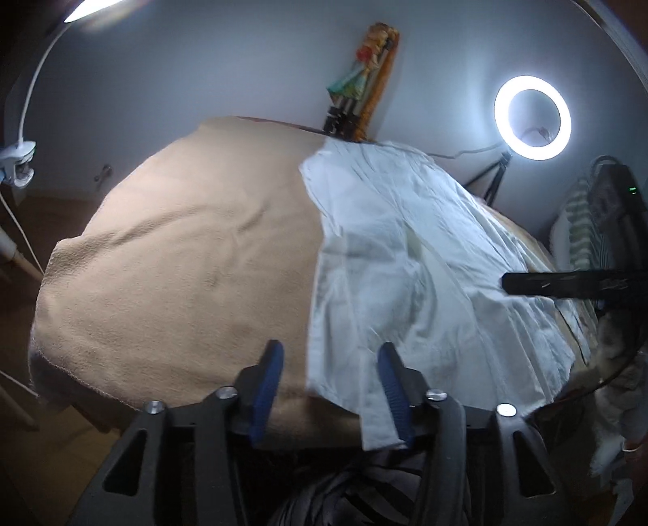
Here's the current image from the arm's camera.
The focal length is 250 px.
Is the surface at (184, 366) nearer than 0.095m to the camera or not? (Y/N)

N.

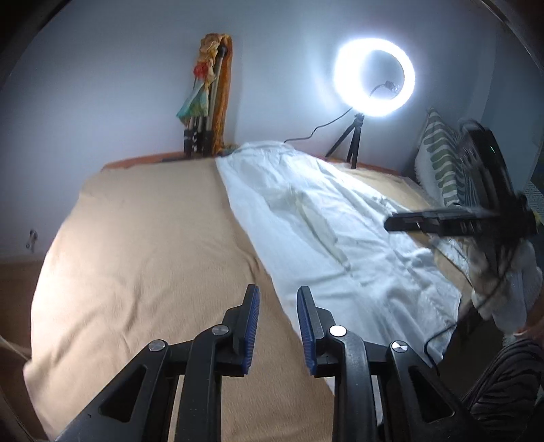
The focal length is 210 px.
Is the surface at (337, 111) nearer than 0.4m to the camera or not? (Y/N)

N.

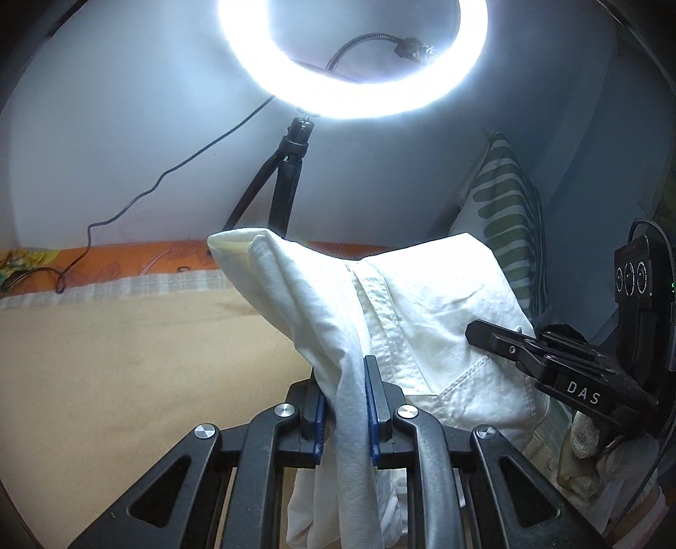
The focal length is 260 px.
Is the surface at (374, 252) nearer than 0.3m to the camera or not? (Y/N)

N.

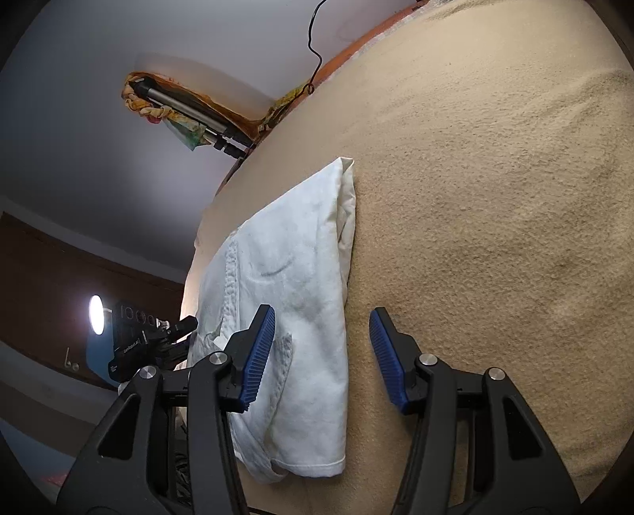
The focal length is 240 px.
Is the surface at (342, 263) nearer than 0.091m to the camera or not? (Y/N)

N.

